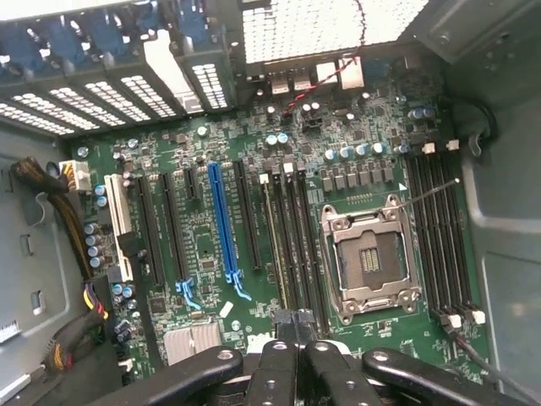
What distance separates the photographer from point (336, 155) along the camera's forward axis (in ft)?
0.93

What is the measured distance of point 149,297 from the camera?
28.1cm

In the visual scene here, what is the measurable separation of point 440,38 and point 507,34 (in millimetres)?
37

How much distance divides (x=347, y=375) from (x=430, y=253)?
0.23m

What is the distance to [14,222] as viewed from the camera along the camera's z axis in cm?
21.2

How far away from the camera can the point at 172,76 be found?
0.20 metres

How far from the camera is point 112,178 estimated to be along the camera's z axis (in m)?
0.26

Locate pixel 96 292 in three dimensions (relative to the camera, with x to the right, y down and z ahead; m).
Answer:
(-0.134, 0.066, 0.256)

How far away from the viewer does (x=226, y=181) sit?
0.923ft

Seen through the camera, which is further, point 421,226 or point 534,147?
point 421,226

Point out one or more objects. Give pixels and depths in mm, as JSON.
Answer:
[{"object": "empty CPU socket", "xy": [370, 258], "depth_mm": 283}, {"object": "thin green ram stick", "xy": [273, 244], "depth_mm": 281}]

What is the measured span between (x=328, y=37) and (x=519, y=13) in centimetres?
10.6

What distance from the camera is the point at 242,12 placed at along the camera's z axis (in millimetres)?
176

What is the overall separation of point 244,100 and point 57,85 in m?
0.14

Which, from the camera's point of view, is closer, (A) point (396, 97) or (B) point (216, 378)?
(B) point (216, 378)

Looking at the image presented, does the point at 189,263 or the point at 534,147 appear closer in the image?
the point at 534,147

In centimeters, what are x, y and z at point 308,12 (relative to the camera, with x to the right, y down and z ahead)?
(2.2, -11.1, 18.8)

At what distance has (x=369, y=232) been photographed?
0.28 metres
